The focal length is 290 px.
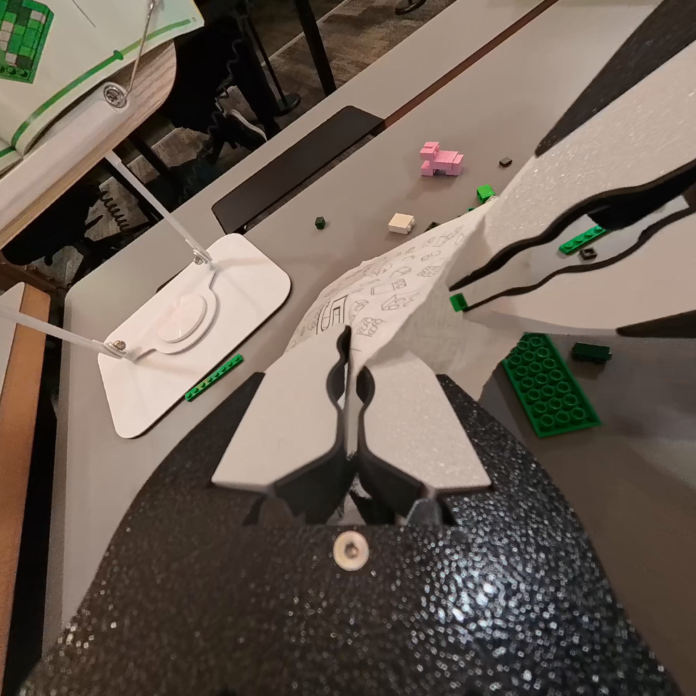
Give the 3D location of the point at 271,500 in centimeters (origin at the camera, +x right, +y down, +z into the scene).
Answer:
(-1.6, 3.2, 6.0)

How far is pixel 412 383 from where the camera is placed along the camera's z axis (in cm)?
9.2

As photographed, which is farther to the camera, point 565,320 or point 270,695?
point 565,320

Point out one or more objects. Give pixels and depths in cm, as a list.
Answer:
- white brick (402, 223): 27.5 cm
- white paper bag (395, 297): 12.2 cm
- dark green brick (591, 352): 17.4 cm
- green plate (550, 384): 17.8 cm
- thin green strip (214, 377): 27.2 cm
- small green brick (457, 302): 13.2 cm

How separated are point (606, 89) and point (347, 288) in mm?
118

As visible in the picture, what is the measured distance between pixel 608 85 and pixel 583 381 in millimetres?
149

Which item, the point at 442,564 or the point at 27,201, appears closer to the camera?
the point at 442,564

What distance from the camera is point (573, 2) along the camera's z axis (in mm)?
356

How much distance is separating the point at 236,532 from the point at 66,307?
0.570 m

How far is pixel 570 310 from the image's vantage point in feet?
0.336

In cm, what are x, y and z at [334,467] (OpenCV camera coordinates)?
(-0.3, 3.0, 7.2)

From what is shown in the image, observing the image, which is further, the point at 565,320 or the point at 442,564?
the point at 565,320

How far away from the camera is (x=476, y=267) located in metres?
0.119

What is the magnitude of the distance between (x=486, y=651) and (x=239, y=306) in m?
0.310

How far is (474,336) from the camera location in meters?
0.132

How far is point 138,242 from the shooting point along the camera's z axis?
462mm

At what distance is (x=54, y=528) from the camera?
259mm

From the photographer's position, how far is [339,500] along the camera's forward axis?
0.186 m
